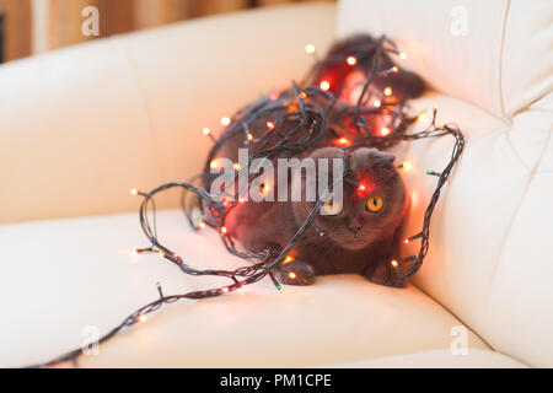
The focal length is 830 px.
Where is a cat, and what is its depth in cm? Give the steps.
Location: (366, 165)
Opposite edges: (310, 283), (359, 37)
Apparent size = √((359 − 310)² + (283 − 37)²) = 251 px
Real size ≈ 32.5 cm
Depth = focal length × real size ÷ apparent size = 830 × 32.5 ÷ 251 = 107.5 cm
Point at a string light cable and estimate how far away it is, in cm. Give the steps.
Location: (289, 136)
Opposite edges: (35, 365), (403, 55)
Apparent size = √((403 − 35)² + (365 − 55)²) = 481 px
Real size ≈ 67.0 cm
Depth = focal length × real size ÷ apparent size = 830 × 67.0 ÷ 481 = 115.6 cm
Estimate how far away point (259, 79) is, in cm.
136.0
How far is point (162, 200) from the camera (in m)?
1.328
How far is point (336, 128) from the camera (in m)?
1.170
